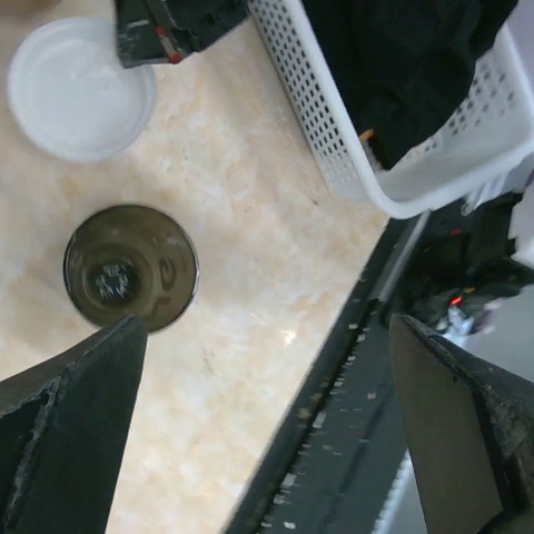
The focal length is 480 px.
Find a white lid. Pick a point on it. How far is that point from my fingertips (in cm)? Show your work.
Where the fingertips would meet: pixel (266, 329), depth ≈ 14.9 cm
White lid: pixel (82, 100), depth ≈ 33.4 cm
Forward = object depth - fingertip depth = 33.4 - 14.9 = 18.5 cm
Right of the fingertips ≈ -12.8 cm
Down from the fingertips ≈ -13.6 cm
Distance = √(forward² + right² + down²) = √(18.5² + (-12.8)² + (-13.6)²) = 26.3 cm
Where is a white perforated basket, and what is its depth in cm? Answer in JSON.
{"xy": [492, 132], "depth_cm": 54.2}
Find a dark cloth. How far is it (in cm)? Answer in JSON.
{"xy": [404, 47], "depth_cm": 40.9}
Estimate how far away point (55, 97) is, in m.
0.33
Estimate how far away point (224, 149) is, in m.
0.46
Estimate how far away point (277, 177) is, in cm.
48.6
